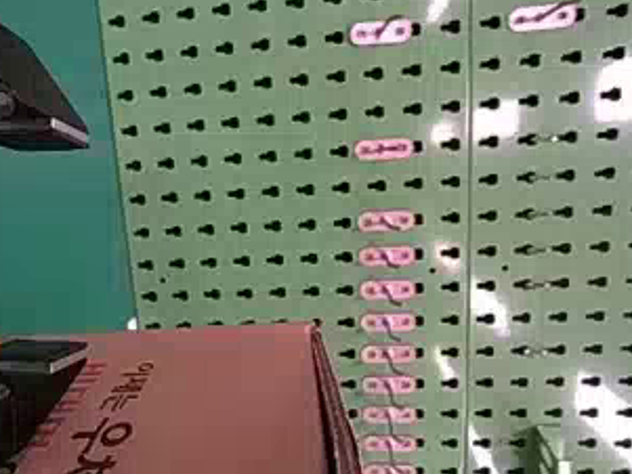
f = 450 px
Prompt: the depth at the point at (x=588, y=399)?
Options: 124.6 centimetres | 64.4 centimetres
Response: 64.4 centimetres

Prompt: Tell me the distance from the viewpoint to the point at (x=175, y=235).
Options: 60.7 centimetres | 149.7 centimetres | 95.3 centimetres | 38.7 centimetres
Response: 60.7 centimetres

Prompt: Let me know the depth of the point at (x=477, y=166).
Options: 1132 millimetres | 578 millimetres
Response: 578 millimetres

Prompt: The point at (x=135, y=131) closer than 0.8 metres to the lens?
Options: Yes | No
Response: Yes

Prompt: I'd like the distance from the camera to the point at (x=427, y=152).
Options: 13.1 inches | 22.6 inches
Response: 22.6 inches

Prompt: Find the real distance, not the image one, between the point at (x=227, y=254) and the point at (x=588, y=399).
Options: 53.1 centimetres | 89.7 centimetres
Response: 53.1 centimetres

